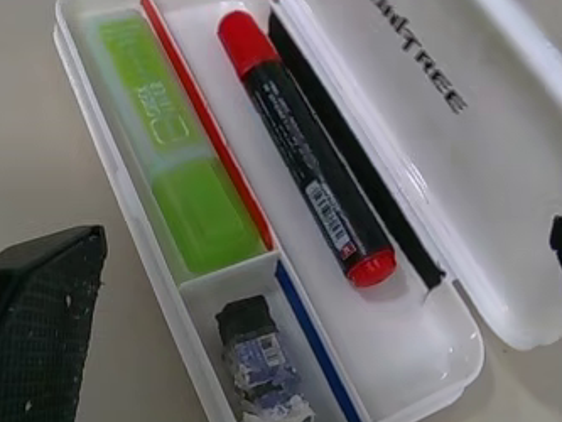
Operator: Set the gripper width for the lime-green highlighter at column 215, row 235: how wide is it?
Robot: 2.6 centimeters.
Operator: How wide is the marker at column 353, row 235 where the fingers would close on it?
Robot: 1.8 centimeters.
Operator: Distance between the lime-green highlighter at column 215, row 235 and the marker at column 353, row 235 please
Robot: 4.7 centimeters.
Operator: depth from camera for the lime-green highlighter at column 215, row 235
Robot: 22.4 centimeters.
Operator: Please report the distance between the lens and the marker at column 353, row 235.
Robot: 22.9 centimeters.
